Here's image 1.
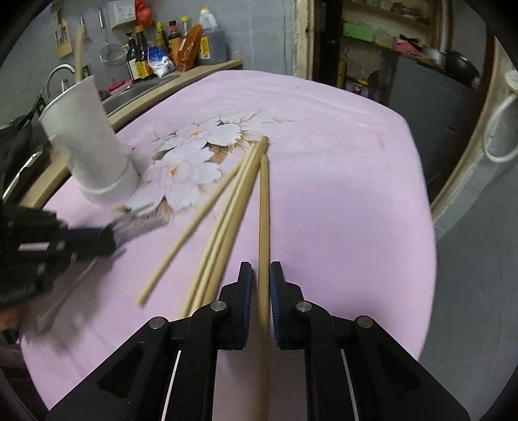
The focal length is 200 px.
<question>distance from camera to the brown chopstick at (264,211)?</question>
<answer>Looks like 15.1 cm.</answer>
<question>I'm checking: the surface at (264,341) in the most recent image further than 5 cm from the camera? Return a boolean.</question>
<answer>True</answer>
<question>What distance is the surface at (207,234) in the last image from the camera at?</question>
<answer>Depth: 14.7 cm.</answer>
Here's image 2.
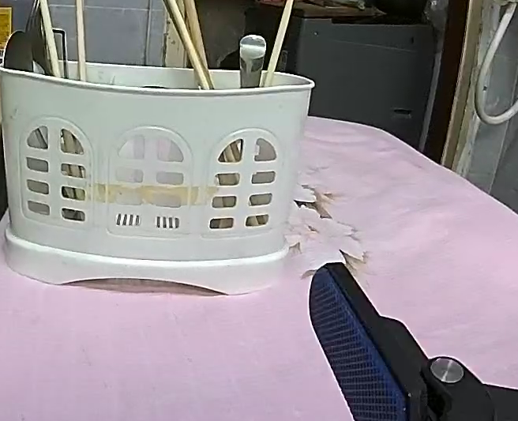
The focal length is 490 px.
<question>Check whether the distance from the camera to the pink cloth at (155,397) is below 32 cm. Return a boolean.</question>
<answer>True</answer>
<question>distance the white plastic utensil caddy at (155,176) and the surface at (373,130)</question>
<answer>Roughly 51.8 cm.</answer>
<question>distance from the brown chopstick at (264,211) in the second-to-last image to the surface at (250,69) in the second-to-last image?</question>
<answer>Roughly 72.2 cm in a straight line.</answer>
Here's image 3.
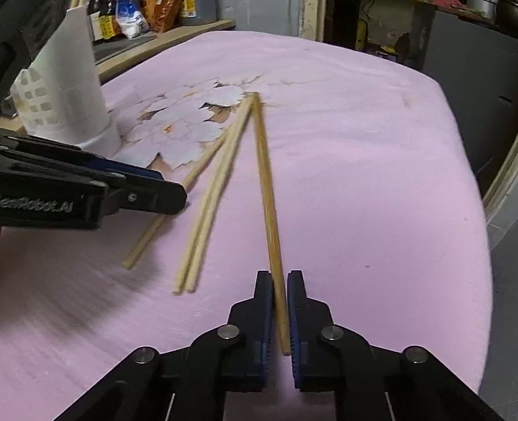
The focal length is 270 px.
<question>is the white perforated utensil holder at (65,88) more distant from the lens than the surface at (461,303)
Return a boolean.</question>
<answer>True</answer>
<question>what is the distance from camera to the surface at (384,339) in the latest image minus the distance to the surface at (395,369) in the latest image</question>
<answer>Approximately 4.0 cm.</answer>
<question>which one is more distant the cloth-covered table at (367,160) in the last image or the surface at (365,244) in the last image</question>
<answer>Farther: the cloth-covered table at (367,160) in the last image</answer>
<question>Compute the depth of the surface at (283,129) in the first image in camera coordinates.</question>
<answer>Around 22.7 cm.</answer>
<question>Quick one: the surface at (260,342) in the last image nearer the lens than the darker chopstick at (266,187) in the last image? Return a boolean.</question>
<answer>True</answer>
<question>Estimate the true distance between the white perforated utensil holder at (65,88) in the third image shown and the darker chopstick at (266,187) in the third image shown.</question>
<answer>Just about 16.9 cm.</answer>
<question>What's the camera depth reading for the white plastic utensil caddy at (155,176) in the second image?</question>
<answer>25.7 cm, roughly.</answer>
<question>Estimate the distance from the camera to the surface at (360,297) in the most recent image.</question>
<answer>It's about 11.7 cm away.</answer>
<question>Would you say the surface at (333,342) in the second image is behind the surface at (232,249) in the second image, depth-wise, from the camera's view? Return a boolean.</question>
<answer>False</answer>
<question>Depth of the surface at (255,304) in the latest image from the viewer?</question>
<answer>Roughly 9.6 cm from the viewpoint.</answer>
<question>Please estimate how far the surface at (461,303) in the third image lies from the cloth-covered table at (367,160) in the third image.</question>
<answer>roughly 11.7 cm</answer>
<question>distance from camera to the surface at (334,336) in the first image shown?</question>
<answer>Estimated at 5.8 cm.</answer>
